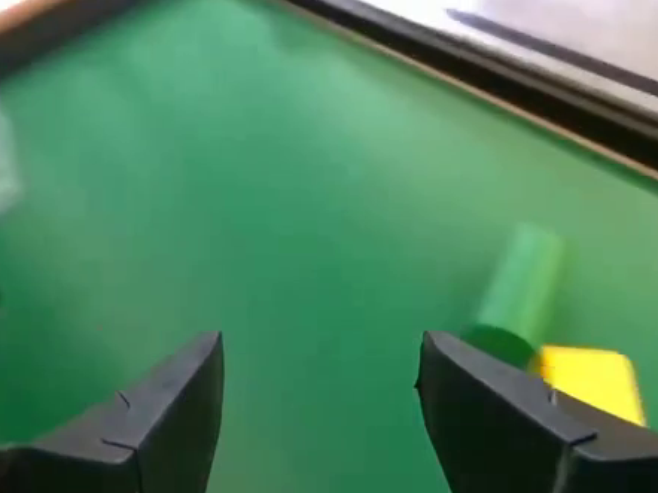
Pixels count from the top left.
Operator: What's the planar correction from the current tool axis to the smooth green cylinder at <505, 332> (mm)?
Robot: 87 millimetres to the right, 44 millimetres down
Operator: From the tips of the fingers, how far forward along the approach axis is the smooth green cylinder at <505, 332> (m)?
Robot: 0.089 metres
